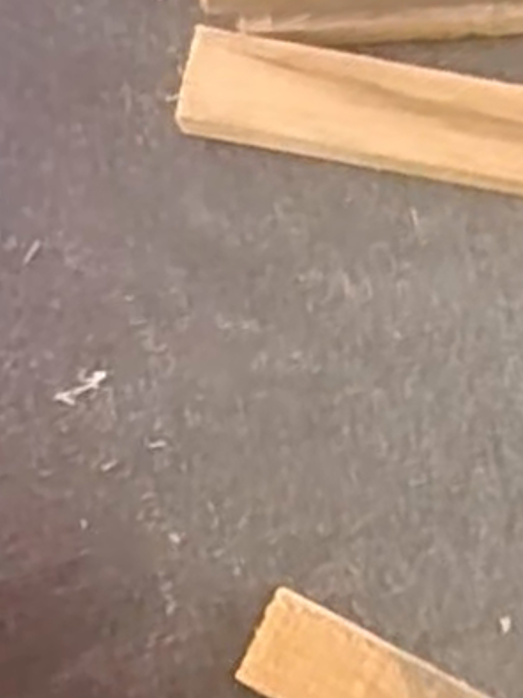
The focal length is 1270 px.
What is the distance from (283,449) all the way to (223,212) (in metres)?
0.099

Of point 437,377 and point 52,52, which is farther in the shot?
point 52,52

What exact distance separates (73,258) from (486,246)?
6.55 inches

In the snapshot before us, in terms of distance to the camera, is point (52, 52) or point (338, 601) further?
point (52, 52)

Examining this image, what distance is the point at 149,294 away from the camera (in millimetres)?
513

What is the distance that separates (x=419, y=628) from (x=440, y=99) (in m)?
0.206

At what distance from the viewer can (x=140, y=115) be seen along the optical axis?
52.8cm

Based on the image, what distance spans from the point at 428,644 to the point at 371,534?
4.6cm

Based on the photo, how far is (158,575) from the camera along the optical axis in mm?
492

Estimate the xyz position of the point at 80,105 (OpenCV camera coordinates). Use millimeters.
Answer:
(-75, -101, 536)

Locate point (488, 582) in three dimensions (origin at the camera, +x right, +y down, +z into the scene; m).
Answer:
(0.086, 0.088, 0.476)

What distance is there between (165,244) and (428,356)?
115 mm

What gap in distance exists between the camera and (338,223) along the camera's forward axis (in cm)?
50.9

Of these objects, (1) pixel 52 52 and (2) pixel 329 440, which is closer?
(2) pixel 329 440

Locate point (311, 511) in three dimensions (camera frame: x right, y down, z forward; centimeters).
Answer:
(2.0, 6.3, 49.0)

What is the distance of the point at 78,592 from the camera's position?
0.497 meters

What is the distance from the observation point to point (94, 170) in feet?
1.732

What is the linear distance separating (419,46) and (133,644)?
0.264m

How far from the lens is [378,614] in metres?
0.479

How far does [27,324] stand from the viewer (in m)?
0.519

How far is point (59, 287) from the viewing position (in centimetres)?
52.0
